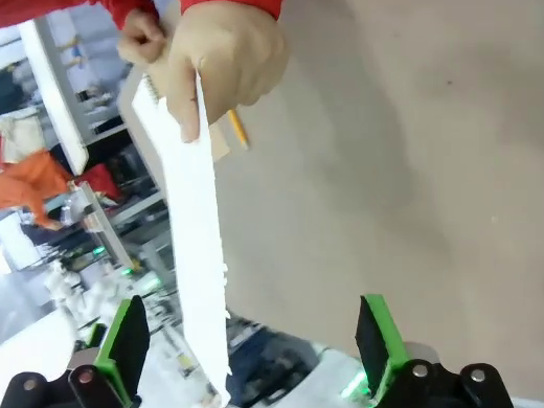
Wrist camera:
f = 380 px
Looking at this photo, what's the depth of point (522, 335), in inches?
11.4 in
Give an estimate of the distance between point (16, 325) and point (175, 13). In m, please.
4.695 m
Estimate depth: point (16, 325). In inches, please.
145.0 in
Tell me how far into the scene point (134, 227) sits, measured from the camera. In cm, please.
294.3 cm
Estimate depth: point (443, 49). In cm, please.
23.9 cm
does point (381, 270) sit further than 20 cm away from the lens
yes
